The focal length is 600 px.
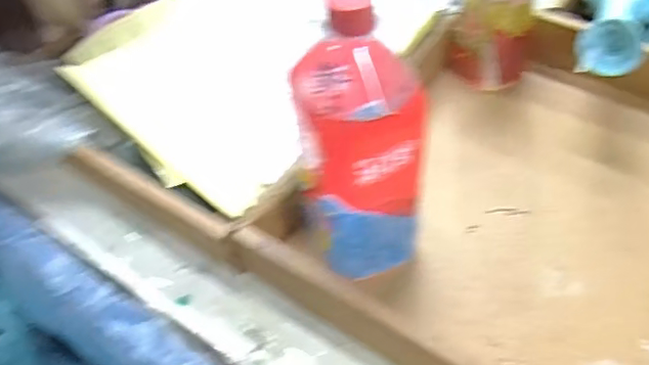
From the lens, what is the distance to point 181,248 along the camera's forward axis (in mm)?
502

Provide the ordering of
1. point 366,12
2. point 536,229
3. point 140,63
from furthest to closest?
point 140,63
point 536,229
point 366,12

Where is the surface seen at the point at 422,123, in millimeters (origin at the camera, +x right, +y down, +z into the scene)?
(61, -37, 371)

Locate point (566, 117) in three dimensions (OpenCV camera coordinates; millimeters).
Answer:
(234, -64, 567)

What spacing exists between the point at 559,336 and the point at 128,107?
0.386 meters

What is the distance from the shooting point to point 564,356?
407mm

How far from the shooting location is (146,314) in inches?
17.65

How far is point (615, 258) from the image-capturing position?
1.480 feet

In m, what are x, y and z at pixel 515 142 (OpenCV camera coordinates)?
(0.179, -0.037, 0.551)

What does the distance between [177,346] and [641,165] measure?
409 millimetres

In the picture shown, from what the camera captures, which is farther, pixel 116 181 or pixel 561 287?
pixel 116 181

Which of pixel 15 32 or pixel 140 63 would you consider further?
pixel 15 32

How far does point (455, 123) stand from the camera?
572mm

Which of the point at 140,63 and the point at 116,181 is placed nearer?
the point at 116,181

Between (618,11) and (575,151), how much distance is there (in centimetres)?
13.7

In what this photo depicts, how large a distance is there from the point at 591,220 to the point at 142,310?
1.165ft

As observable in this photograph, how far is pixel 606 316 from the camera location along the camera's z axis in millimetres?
423

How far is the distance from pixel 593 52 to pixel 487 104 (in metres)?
0.120

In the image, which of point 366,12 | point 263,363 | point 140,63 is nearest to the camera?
point 366,12

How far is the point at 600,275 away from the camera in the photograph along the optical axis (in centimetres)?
44.3

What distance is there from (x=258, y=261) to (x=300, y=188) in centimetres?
6.9

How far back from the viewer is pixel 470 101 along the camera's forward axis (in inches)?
23.33

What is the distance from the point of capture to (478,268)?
18.12 inches
